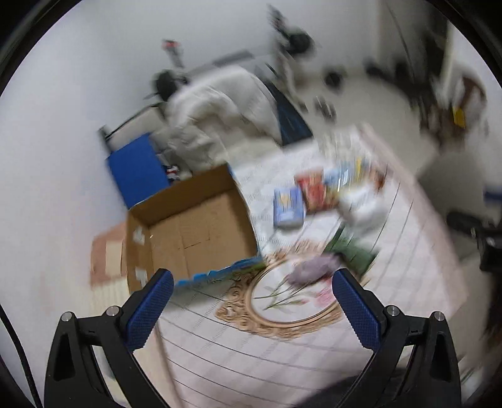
Question: Would a small pan to the right move the green packet at 351,251 closer to the edge of the picture?
Answer: No

Question: Under the rule 'ignore the green packet at 351,251 unless it is the nearer of it and the white puffy coat to the lens', is the green packet at 351,251 ignored?
Answer: No

Question: Suppose the robot picks up the white puffy coat, then the green packet at 351,251. Which way does its hand move between the picks, right or left?
Answer: Right

